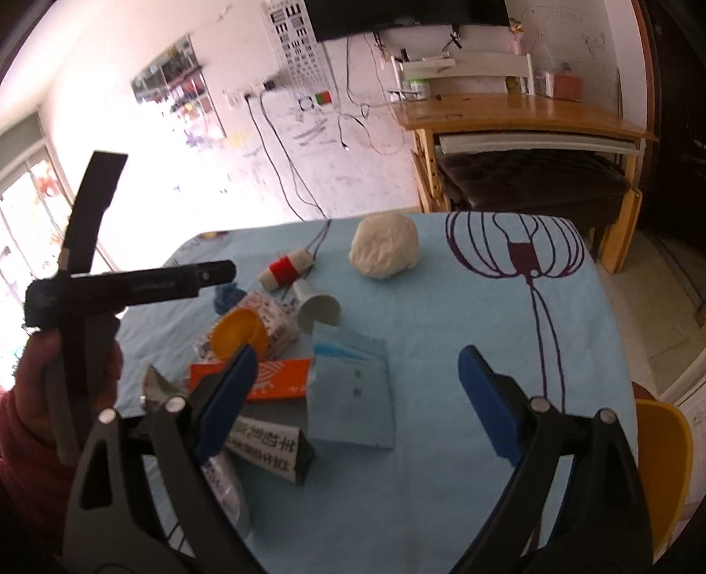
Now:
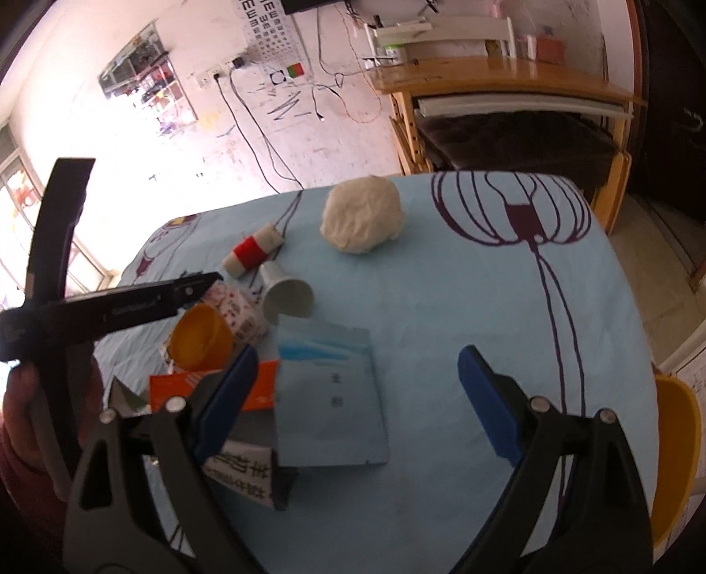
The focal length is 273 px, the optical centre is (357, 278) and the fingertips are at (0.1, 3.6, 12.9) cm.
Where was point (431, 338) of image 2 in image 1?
[436, 350]
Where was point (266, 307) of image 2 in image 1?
[299, 316]
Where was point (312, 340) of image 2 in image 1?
[340, 343]
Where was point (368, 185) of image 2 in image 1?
[392, 221]
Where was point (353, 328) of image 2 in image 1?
[373, 338]
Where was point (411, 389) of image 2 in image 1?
[417, 389]
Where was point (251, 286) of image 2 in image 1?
[283, 299]
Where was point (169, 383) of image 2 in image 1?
[206, 372]
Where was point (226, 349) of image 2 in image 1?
[262, 347]
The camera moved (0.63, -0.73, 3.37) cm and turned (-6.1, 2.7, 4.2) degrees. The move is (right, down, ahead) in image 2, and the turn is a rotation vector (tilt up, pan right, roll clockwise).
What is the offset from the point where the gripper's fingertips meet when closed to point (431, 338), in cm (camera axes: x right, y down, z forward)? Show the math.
Match in image 1: (436, 350)
Lens distortion: small
With the camera's turn undone = (436, 350) rotated by (6.1, -2.7, -4.2) degrees = (425, 314)
Shift in y = 314 - 338 = -24 px
Pixels from centre = 314 - 278 = 36 px
Depth = (focal length × move down - pixels from centre × move ahead) / shift = (273 × (-0.73) - 36 × 3.37) / (-24) = (-199.29 - 121.32) / (-24) = -320.61 / (-24) = 13.4 cm
Right of the camera ≈ 3.8 cm
Down from the camera ≈ 3.1 cm
Offset = (right, down, depth) - fingertips = (3.8, 3.1, 13.4) - (0.1, 3.6, 12.9) = (3.7, -0.5, 0.5) cm
Would the fingertips close on that exact spot? maybe
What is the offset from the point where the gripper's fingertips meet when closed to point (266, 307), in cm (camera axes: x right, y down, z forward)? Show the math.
Match in image 1: (299, 316)
Lens distortion: too large to triangulate
Estimated depth ≈ 15.6 cm
Right of the camera ≈ -5.5 cm
Down from the camera ≈ 1.7 cm
Offset = (right, down, depth) - fingertips = (-5.5, 1.7, 15.6) - (0.1, 3.6, 12.9) = (-5.6, -1.9, 2.7) cm
Would the fingertips close on that exact spot? no
